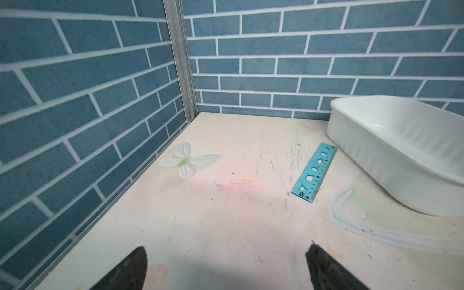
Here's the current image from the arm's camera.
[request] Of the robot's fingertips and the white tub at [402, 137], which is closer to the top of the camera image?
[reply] the white tub at [402, 137]
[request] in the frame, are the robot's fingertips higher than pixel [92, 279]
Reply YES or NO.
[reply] YES
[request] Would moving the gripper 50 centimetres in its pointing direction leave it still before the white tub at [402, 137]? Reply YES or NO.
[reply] NO
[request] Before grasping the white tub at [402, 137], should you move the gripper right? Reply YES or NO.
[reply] YES
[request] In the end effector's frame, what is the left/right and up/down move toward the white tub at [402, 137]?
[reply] right 35.6 centimetres and down 2.2 centimetres
